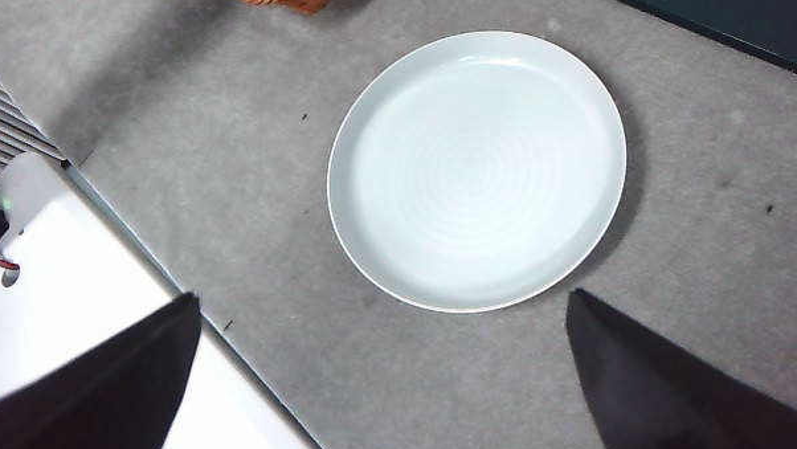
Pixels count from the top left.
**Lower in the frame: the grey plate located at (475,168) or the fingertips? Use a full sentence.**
In the frame, the fingertips appear lower than the grey plate located at (475,168).

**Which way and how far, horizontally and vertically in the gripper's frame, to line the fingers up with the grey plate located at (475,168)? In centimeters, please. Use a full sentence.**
In the gripper's frame, pointing the fingers straight at the grey plate located at (475,168) calls for a shift of 6 centimeters to the right and 7 centimeters down.

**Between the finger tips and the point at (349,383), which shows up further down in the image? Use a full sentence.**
The point at (349,383) is further down in the image.

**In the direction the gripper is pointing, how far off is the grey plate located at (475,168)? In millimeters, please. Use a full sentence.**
The remaining forward travel before the fingers are even with the grey plate located at (475,168) is 247 millimeters.

